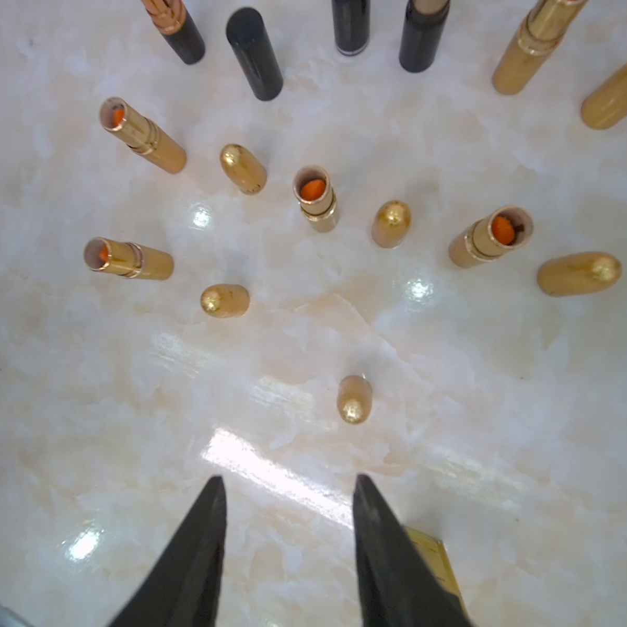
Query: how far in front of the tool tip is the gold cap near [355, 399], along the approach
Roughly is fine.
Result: 7 cm
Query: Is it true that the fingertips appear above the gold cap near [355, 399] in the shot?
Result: no
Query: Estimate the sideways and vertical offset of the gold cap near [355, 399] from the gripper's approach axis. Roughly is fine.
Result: right by 3 cm, down by 3 cm
